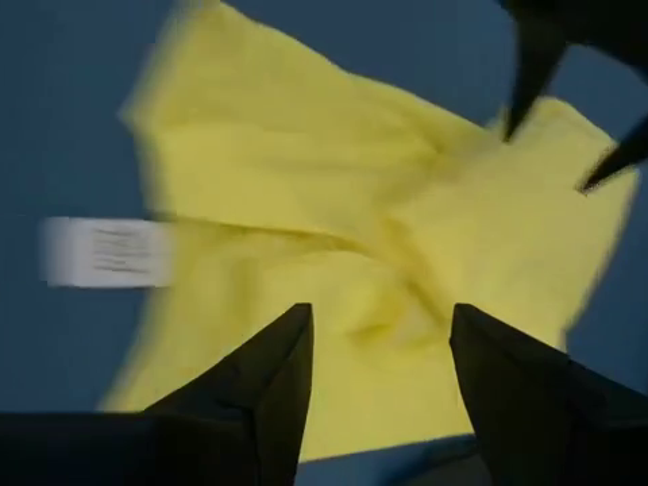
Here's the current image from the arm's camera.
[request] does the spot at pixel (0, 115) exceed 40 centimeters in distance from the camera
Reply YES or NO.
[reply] NO
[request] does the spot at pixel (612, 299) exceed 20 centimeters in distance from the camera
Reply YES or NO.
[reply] YES
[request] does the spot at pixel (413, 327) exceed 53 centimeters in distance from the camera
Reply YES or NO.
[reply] NO
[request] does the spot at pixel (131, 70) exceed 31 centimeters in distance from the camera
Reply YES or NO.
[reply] NO
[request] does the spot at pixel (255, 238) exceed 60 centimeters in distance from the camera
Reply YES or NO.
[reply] NO
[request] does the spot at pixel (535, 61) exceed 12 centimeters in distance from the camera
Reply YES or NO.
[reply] YES
